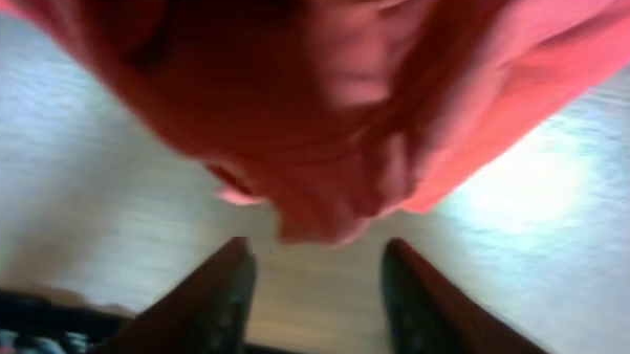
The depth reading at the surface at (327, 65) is 14 centimetres.
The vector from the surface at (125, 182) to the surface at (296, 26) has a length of 14 centimetres.
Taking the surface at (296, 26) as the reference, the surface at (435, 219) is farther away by 6 centimetres.
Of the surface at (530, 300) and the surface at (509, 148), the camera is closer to the surface at (509, 148).
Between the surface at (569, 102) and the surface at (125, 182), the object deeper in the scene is the surface at (125, 182).
